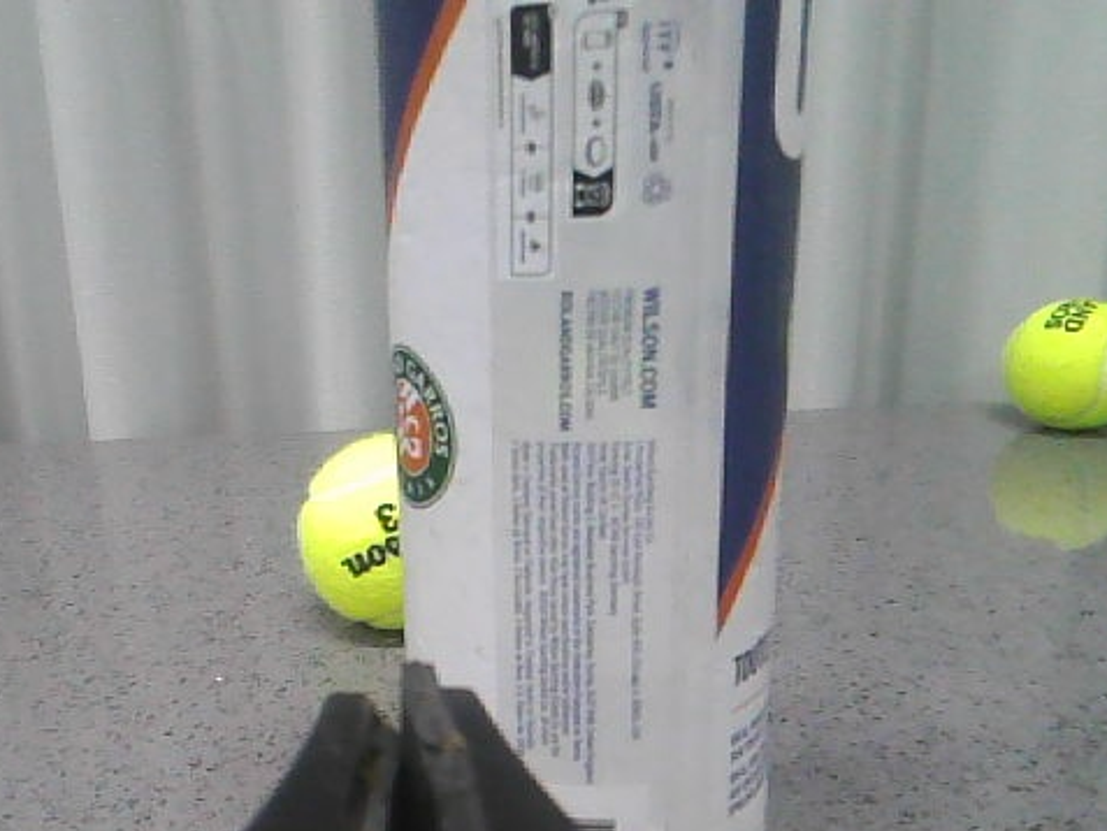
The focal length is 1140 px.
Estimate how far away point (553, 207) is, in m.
0.179
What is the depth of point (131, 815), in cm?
30.0
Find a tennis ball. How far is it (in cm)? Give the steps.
Location: (1071, 358)
Endpoints: (1068, 300), (1068, 428)
Apparent size = 428 - 300 = 128 px
Physical size ≈ 6.3 cm
Distance from the camera = focal length · physical size / apparent size = 1140 · 6.3 / 128 = 56.1 cm
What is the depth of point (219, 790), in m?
0.309
